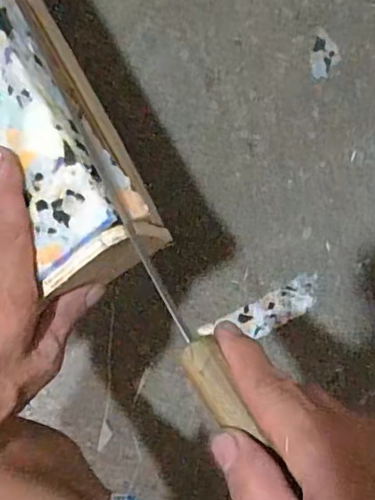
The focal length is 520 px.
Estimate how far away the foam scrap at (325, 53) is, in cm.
53.6
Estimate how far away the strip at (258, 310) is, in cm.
55.3
